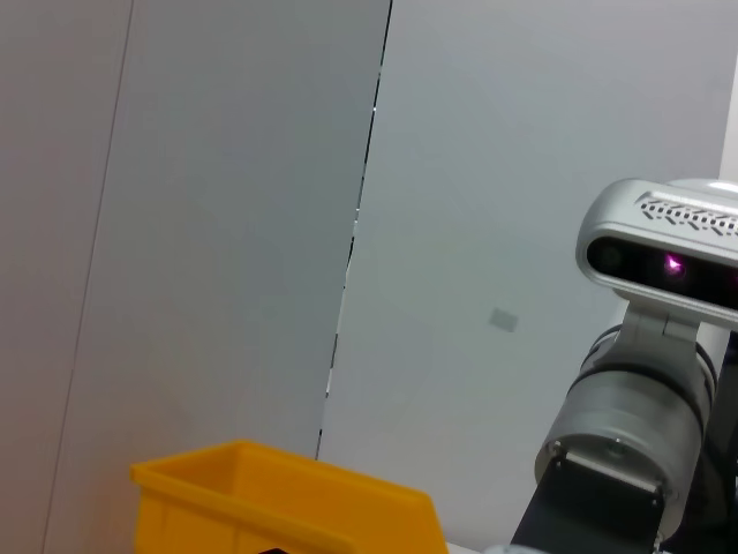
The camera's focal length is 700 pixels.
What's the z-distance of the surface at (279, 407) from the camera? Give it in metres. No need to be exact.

0.77

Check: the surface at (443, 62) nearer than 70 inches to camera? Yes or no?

yes

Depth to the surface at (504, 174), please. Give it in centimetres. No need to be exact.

82

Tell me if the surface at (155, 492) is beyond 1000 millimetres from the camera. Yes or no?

no

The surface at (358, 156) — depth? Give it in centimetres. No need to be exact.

85

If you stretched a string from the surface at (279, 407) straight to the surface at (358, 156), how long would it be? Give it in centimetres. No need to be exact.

31

